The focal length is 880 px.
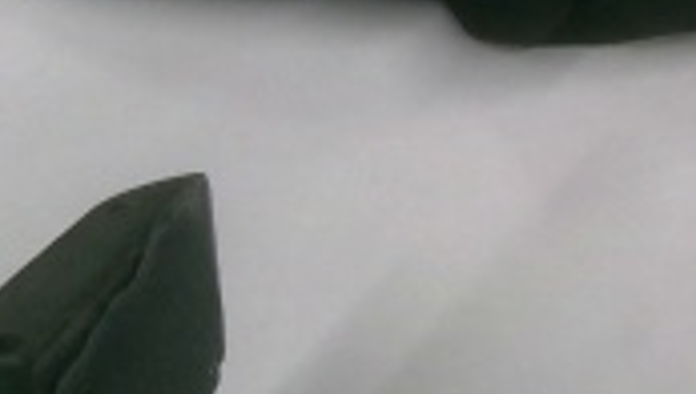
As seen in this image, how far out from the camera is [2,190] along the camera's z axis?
154 millimetres

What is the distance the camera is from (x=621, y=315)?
0.469 ft

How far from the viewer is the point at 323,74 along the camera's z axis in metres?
0.17

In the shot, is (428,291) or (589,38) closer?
(428,291)

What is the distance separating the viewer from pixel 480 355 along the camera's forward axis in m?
0.14

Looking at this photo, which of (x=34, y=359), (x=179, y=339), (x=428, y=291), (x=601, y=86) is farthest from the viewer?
(x=601, y=86)

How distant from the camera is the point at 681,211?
0.505 ft

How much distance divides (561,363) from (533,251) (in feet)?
0.07

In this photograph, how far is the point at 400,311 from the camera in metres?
0.14

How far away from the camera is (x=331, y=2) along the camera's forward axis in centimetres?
17.8

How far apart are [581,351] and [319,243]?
0.154 ft

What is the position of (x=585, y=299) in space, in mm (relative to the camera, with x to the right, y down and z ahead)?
(40, 17, 144)

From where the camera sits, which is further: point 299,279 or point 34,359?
point 299,279

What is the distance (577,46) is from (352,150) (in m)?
0.05

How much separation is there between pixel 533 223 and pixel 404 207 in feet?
0.07

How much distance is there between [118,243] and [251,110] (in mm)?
81

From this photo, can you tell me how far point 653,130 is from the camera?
16.3cm

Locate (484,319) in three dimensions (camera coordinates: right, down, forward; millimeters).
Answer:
(23, 20, 142)

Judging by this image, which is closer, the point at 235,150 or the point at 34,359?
the point at 34,359

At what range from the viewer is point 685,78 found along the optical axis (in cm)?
17.0

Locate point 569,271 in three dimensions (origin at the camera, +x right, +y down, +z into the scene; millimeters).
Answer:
(38, 13, 147)

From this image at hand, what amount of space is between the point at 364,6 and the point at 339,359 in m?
0.08

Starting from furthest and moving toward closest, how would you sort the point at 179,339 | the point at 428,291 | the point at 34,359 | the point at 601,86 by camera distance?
the point at 601,86 → the point at 428,291 → the point at 179,339 → the point at 34,359
